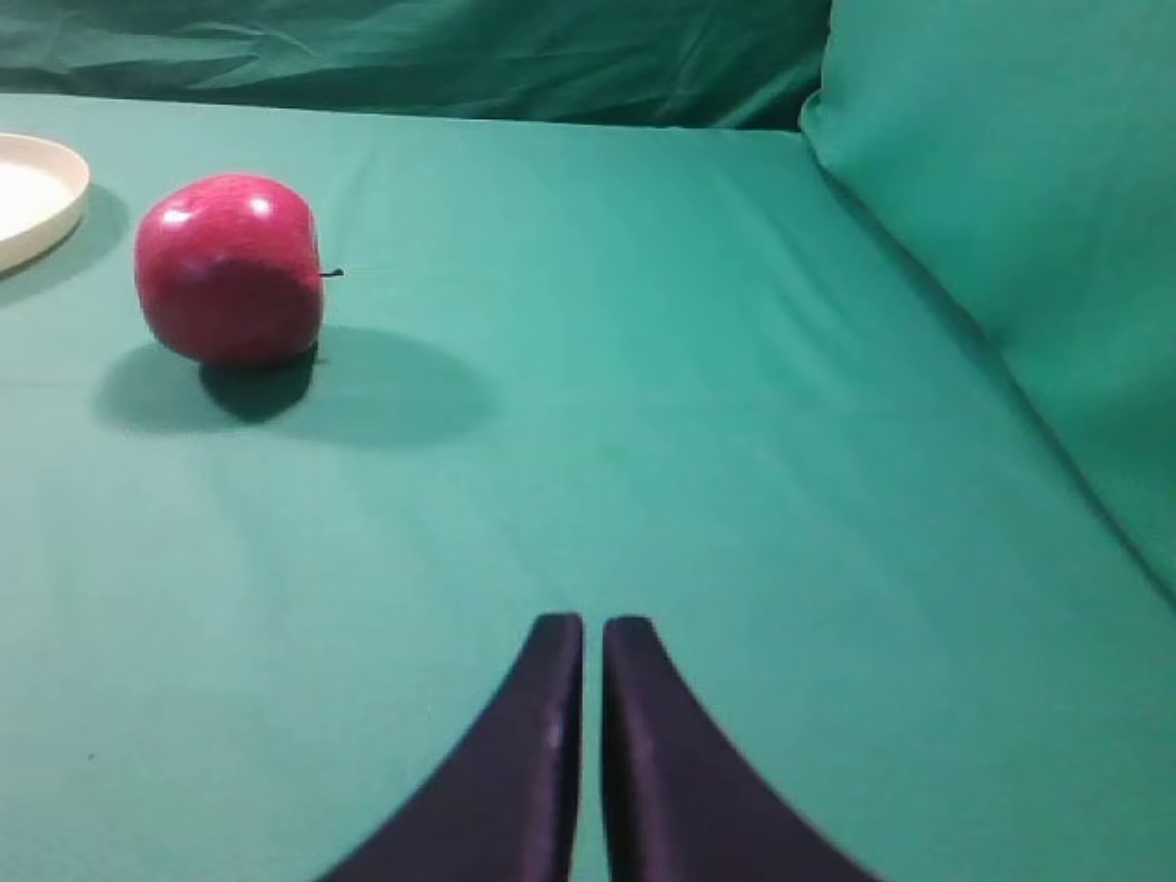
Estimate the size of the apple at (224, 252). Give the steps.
Physical size ≈ 7.7 cm
Edge pixels: (214, 177), (241, 367)
Size in pixels = √((241 - 214)² + (367 - 177)²) = 192 px
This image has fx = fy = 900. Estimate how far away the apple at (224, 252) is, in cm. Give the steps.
Distance from the camera = focal length × physical size / size in pixels = 900 × 7.7 / 192 = 36.1 cm
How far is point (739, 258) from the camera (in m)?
0.51
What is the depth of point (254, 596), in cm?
30.0
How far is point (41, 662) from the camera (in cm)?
27.6
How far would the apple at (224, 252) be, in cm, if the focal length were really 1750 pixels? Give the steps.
Distance from the camera = focal length × physical size / size in pixels = 1750 × 7.7 / 192 = 70.2 cm
